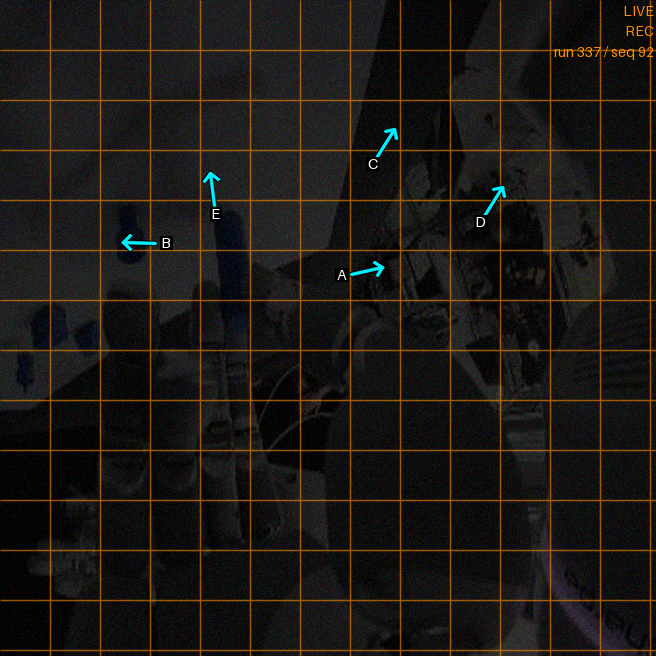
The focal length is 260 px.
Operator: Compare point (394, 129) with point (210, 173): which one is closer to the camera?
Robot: Point (210, 173) sits closer.
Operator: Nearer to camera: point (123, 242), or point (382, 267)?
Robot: I'd say point (123, 242).
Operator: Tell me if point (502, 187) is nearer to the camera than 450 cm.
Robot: Yes
